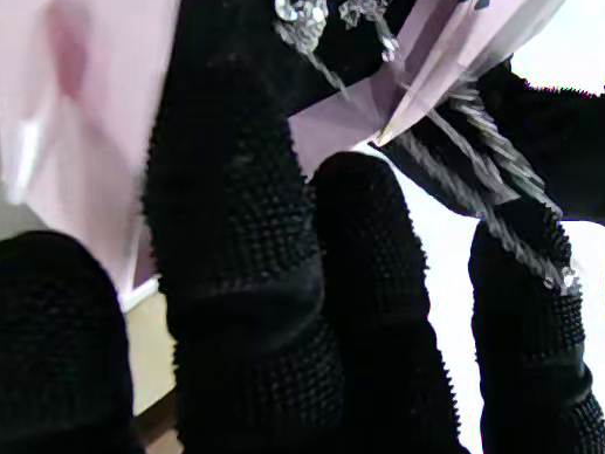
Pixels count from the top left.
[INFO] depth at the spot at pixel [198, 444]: 7.5 cm
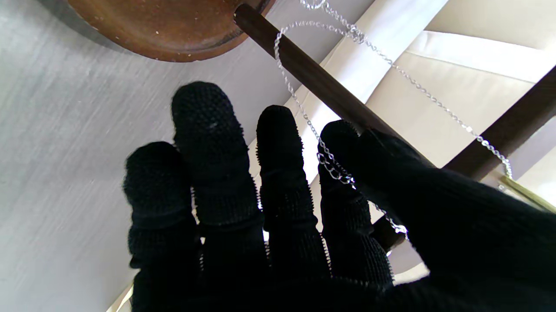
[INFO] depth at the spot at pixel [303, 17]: 21.2 cm
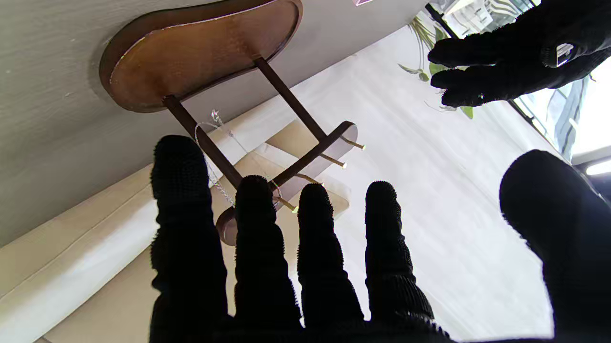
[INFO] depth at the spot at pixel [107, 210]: 39.5 cm
